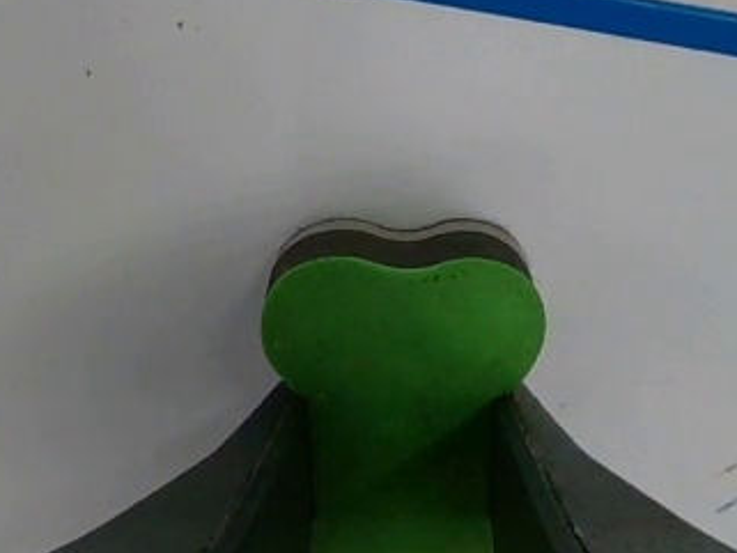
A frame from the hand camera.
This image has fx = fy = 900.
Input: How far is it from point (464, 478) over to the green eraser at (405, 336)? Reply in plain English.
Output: The segment joining point (464, 478) and the green eraser at (405, 336) has a length of 2.5 cm.
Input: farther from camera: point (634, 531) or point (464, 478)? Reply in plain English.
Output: Comparing point (634, 531) with point (464, 478), the object at greater depth is point (464, 478).
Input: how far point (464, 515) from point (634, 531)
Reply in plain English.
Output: The vector from point (464, 515) to point (634, 531) has a length of 5.7 cm.
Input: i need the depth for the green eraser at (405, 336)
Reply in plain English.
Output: The green eraser at (405, 336) sits 12.7 cm from the camera.
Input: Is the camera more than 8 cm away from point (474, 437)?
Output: Yes
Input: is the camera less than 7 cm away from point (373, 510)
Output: No
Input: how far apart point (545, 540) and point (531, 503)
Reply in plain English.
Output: distance from point (545, 540) to point (531, 503) is roughly 0.9 cm
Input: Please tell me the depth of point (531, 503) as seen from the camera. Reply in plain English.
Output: The depth of point (531, 503) is 9.7 cm.
